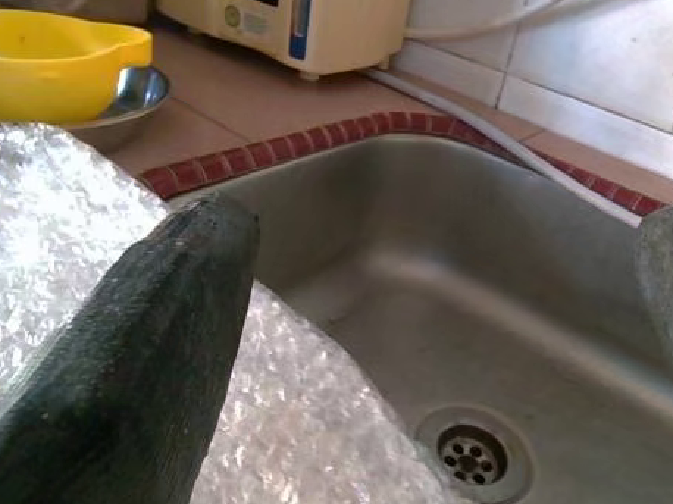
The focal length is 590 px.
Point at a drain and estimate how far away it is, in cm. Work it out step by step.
Pixel: (481, 451)
Edges: (441, 409), (521, 496)
Size in the image = √((521 − 441)² + (496 − 409)²) = 118 px
Physical size ≈ 8.1 cm
Depth = focal length × physical size ÷ size in the image = 590 × 8.1 ÷ 118 = 40.5 cm
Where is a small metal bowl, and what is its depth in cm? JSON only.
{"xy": [141, 87], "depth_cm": 37.5}
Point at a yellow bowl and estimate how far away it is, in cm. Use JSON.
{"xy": [53, 69], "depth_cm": 31.3}
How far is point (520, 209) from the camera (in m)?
0.49
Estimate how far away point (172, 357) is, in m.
0.07
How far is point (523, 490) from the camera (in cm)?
39.3
